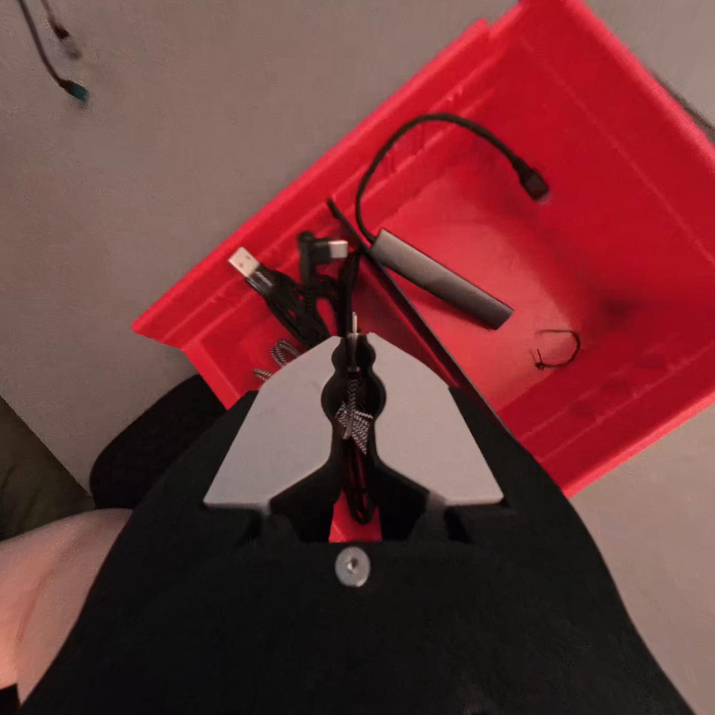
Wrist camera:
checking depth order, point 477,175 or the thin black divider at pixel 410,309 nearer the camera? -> From the camera's viewpoint, the closer of point 477,175 and the thin black divider at pixel 410,309 is the thin black divider at pixel 410,309.
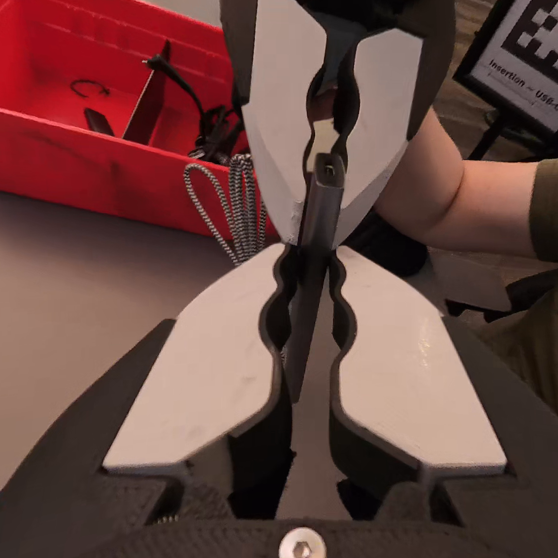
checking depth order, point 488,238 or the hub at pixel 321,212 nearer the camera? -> From the camera's viewpoint, the closer of point 488,238 and the hub at pixel 321,212 is the hub at pixel 321,212.
